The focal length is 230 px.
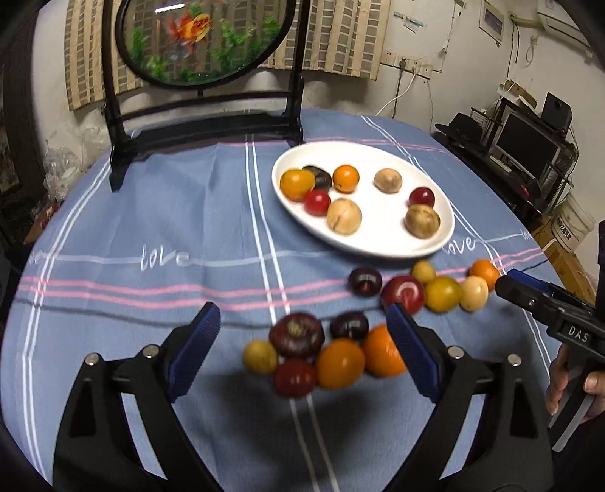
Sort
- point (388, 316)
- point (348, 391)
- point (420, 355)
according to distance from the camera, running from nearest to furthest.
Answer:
point (420, 355) → point (388, 316) → point (348, 391)

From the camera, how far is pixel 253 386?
0.148 meters

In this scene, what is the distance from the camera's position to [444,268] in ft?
0.804

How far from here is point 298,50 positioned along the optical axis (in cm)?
30.1

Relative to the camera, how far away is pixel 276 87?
0.872 m

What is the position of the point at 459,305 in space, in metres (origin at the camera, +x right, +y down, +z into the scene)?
(0.177, 0.074, 0.210)

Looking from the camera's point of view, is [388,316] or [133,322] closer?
[388,316]

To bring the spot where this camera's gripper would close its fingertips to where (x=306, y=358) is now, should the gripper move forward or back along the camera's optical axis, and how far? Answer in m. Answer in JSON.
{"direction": "forward", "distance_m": 0.030}

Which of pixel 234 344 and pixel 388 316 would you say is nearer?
pixel 388 316

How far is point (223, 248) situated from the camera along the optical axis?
23.4cm

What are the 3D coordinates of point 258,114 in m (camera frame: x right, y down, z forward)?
(-0.079, -0.229, 0.376)

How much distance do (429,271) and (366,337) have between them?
0.110m

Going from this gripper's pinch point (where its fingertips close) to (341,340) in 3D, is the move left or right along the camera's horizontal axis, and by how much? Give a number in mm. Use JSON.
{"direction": "right", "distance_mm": 29}

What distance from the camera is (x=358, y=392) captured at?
15.2cm

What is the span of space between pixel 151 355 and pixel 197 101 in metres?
0.395

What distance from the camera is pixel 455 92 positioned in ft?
3.151

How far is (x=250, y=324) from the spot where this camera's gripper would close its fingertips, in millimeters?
76

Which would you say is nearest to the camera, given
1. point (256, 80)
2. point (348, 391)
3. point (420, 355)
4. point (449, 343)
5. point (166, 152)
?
point (420, 355)

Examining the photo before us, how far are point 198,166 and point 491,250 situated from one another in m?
0.468

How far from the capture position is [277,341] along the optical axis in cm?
16.2

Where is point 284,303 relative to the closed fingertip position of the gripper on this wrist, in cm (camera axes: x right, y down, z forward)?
(-1.6, 2.1, 7.0)

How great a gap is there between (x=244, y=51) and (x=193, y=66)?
0.290 ft

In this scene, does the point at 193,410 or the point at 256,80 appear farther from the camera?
the point at 256,80

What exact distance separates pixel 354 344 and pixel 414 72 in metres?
1.319

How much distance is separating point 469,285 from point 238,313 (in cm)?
23.6

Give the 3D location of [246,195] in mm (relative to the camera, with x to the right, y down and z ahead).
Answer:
(-72, -57, 293)

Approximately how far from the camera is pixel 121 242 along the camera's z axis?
0.714 ft
